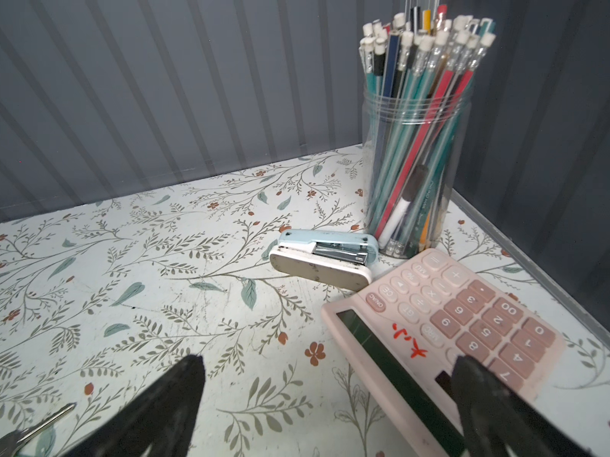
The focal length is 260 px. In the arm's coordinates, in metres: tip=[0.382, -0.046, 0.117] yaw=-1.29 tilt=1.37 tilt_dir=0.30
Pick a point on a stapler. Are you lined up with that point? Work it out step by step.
Stapler: at (324, 257)
Going straight down, the gripper lands at: (340, 452)
Gap right in the picture ≈ -0.008 m
Gap up in the picture ≈ 0.130 m
Picture right, in the arm's axes = (cos(yaw), sin(yaw)) = (cos(-1.29), sin(-1.29)) = (0.277, -0.961)
Picture up, in the arm's axes = (-sin(yaw), cos(yaw)) = (0.961, 0.277)
Move = gap right · picture right + gap up · picture up = -0.008 · (0.277, -0.961) + 0.130 · (0.961, 0.277) = (0.123, 0.044) m
Target = tip + move = (0.382, -0.046) + (0.123, 0.044) = (0.505, -0.002) m
Length of the move = √(0.123² + 0.044²) = 0.131 m
Lined up (within 0.02 m)? 0.131 ≥ 0.02, so no
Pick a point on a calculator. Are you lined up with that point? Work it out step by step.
Calculator: at (451, 316)
Going straight down, the gripper lands at: (340, 452)
Gap right in the picture ≈ 0.090 m
Gap up in the picture ≈ 0.069 m
Picture right, in the arm's axes = (cos(yaw), sin(yaw)) = (cos(-1.29), sin(-1.29)) = (0.277, -0.961)
Picture up, in the arm's axes = (-sin(yaw), cos(yaw)) = (0.961, 0.277)
Move = gap right · picture right + gap up · picture up = 0.090 · (0.277, -0.961) + 0.069 · (0.961, 0.277) = (0.091, -0.067) m
Target = tip + move = (0.382, -0.046) + (0.091, -0.067) = (0.473, -0.113) m
Length of the move = √(0.091² + (-0.067)²) = 0.113 m
Lined up (within 0.02 m)? 0.113 ≥ 0.02, so no
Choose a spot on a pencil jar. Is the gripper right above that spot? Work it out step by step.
Pencil jar: at (412, 158)
Going straight down, the gripper lands at: (340, 452)
Gap right in the picture ≈ 0.068 m
Gap up in the picture ≈ 0.145 m
Picture right, in the arm's axes = (cos(yaw), sin(yaw)) = (cos(-1.29), sin(-1.29)) = (0.277, -0.961)
Picture up, in the arm's axes = (-sin(yaw), cos(yaw)) = (0.961, 0.277)
Move = gap right · picture right + gap up · picture up = 0.068 · (0.277, -0.961) + 0.145 · (0.961, 0.277) = (0.158, -0.025) m
Target = tip + move = (0.382, -0.046) + (0.158, -0.025) = (0.540, -0.071) m
Length of the move = √(0.158² + (-0.025)²) = 0.160 m
Lined up (within 0.02 m)? 0.160 ≥ 0.02, so no
